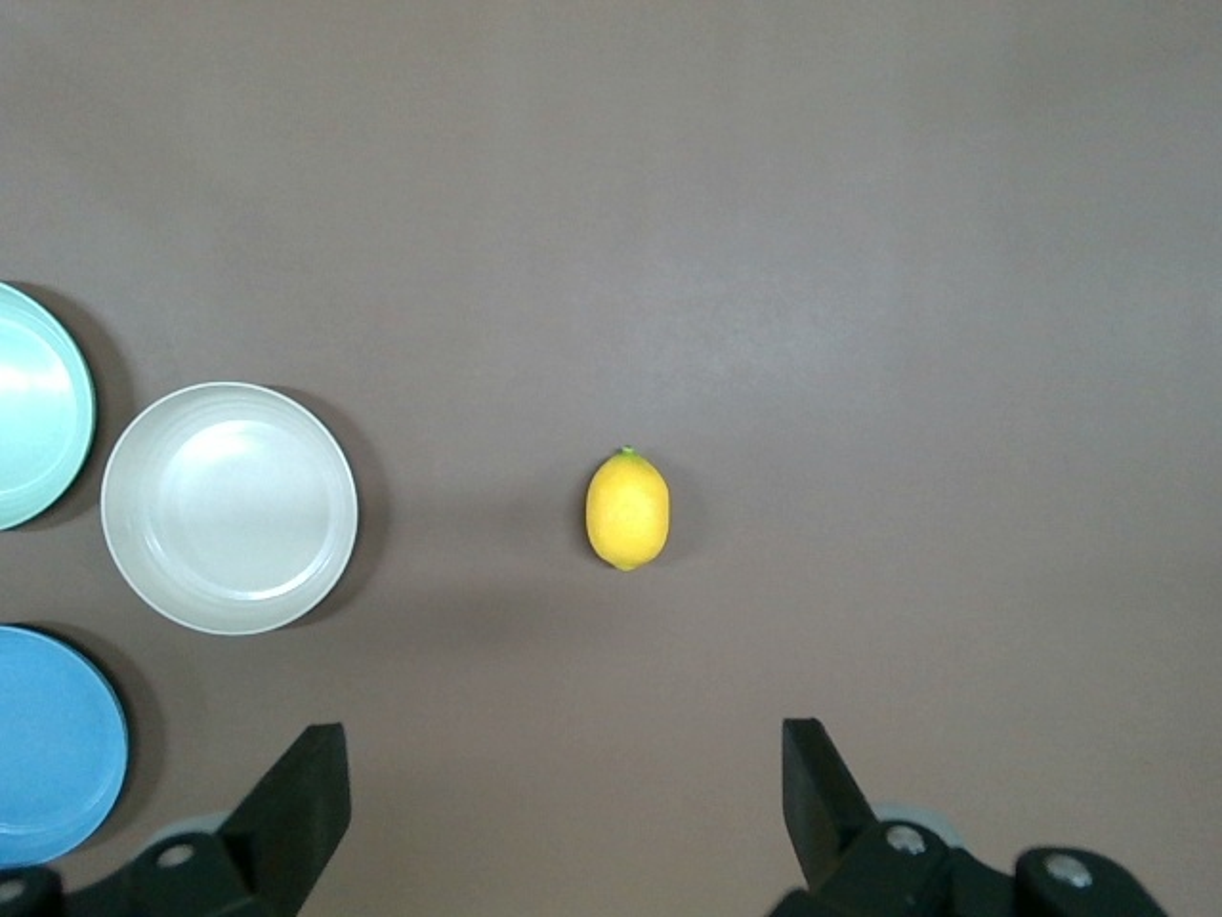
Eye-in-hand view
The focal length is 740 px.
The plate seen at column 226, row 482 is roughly 19.4 cm across.
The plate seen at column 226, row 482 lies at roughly 58.4 cm from the camera.
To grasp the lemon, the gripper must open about 6.1 cm.
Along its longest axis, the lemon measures 9.2 cm.
